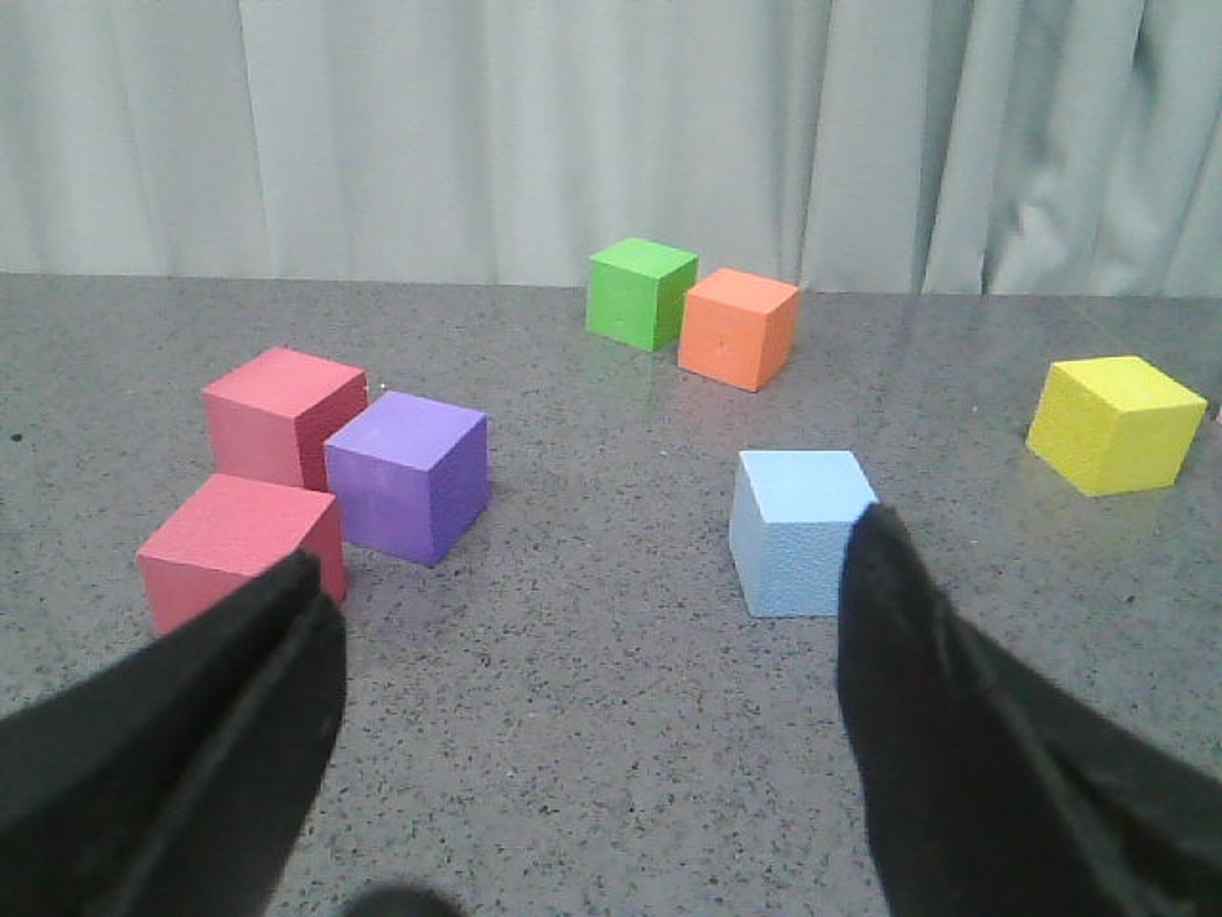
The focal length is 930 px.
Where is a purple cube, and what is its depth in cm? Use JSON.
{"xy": [405, 476], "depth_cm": 45.5}
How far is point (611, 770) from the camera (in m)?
0.381
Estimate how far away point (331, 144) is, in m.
0.735
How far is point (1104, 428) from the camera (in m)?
0.541
